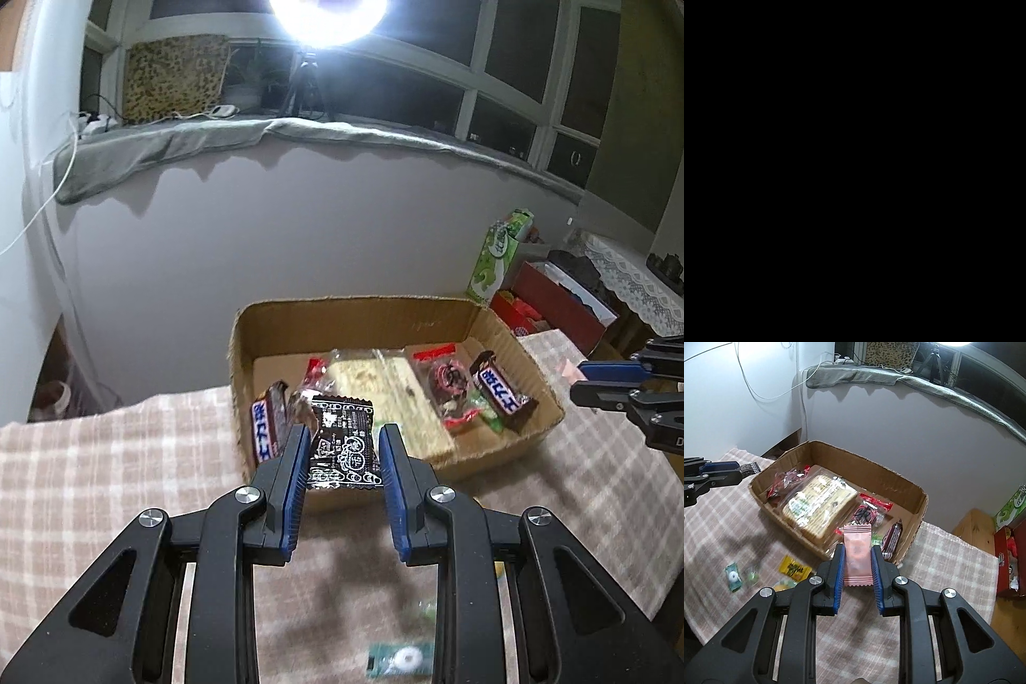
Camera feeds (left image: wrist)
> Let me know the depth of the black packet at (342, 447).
around 4.6 inches
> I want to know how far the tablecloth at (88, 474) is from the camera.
around 7.3 inches
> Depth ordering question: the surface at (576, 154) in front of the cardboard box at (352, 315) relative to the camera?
no
